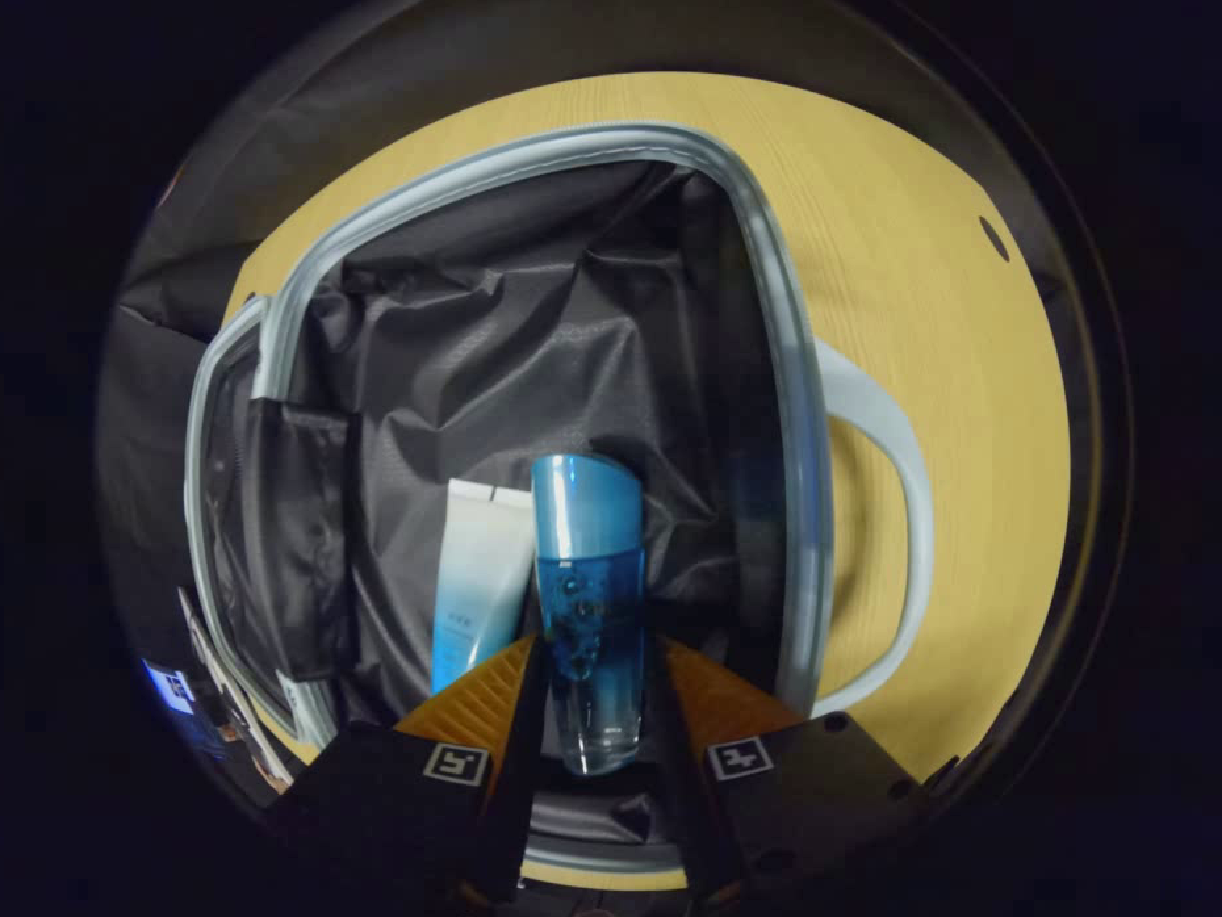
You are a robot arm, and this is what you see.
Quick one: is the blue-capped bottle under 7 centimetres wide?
yes
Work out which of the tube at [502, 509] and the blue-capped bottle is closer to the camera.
blue-capped bottle
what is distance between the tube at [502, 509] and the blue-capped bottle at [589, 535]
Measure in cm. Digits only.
6.6
